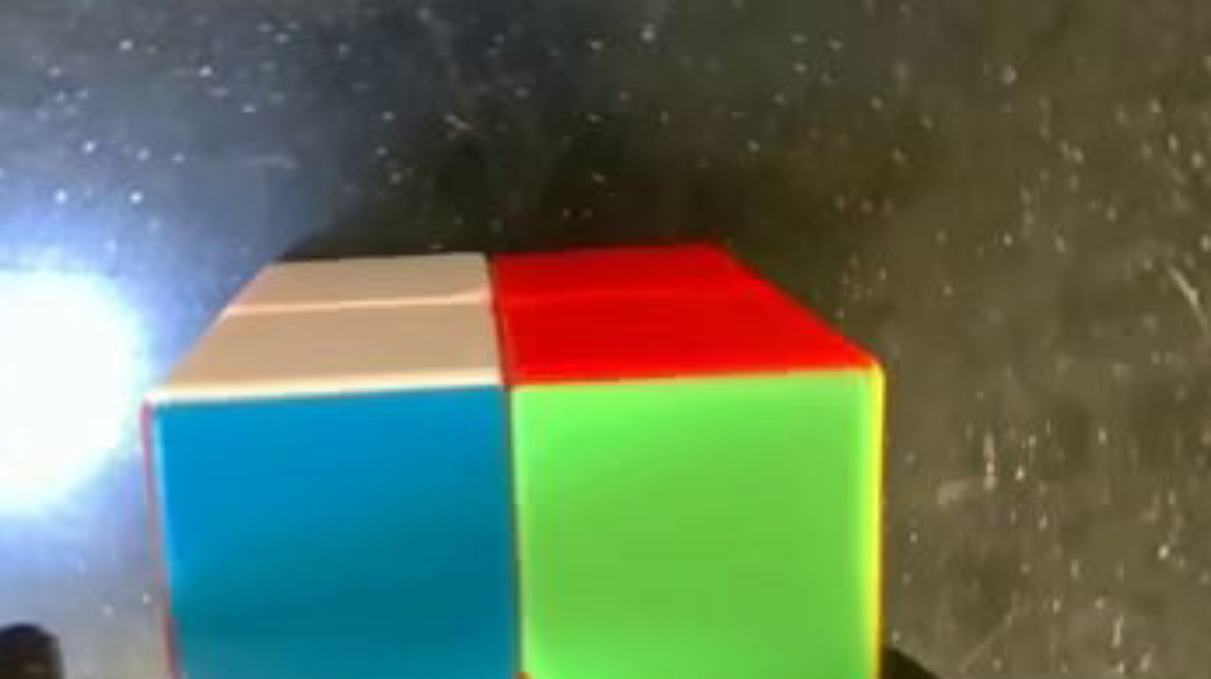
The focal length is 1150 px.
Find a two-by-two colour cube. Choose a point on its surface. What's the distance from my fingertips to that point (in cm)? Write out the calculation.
Where the fingertips would meet: at (448, 657), depth ≈ 9.9 cm
Two-by-two colour cube: at (516, 463), depth ≈ 7.5 cm
Ahead = object depth - fingertip depth = 7.5 - 9.9 = -2.4 cm
Right of the fingertips ≈ 0.4 cm
Down from the fingertips ≈ -2.0 cm
Total distance = √(ahead² + right² + down²) = √((-2.4)² + 0.4² + (-2.0)²) = 3.1 cm
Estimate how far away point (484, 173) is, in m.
0.120
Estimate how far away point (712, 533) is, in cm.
7.6
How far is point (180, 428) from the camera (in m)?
0.076
